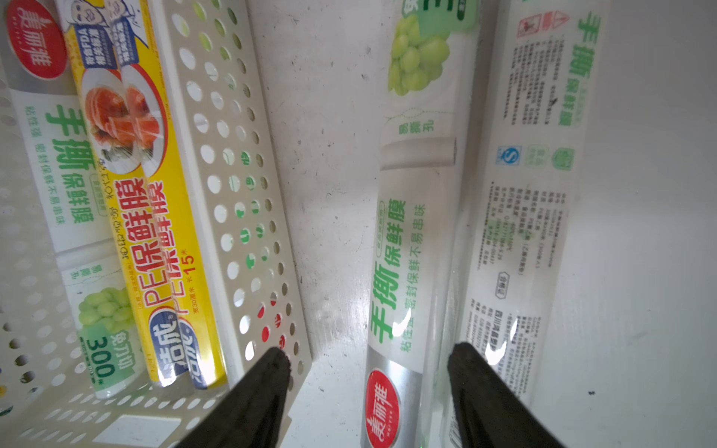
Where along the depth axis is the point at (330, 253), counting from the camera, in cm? 19.9 centimetres
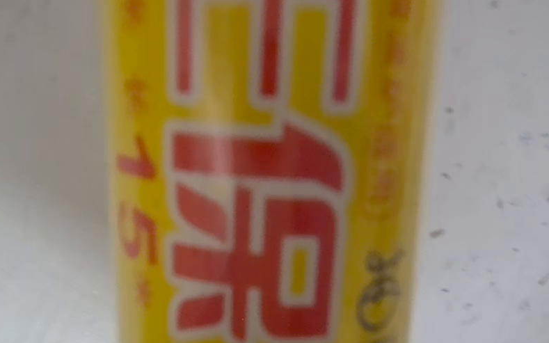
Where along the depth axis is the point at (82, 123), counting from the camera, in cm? 13.7 centimetres
